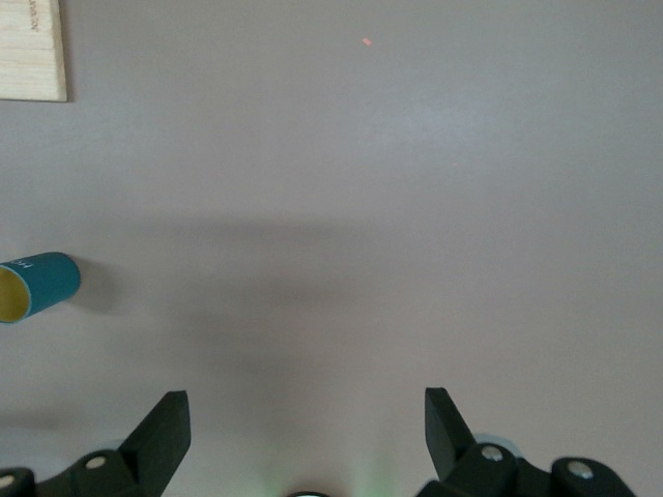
Question: How far back from the lens is the cup at pixel (36, 289)?
Answer: 526 mm.

Question: How far back from the lens is the point at (593, 368)?
Answer: 582 mm.

Question: How far back from the lens is the point at (32, 448)?
Answer: 693 mm.

Question: How far back from the lens is the point at (570, 395)?
Answer: 593 mm.

Question: How far back from the lens is the point at (109, 321)?
Answer: 628 mm.

Question: How far back from the lens is the point at (1, 312)?
Answer: 541 mm.

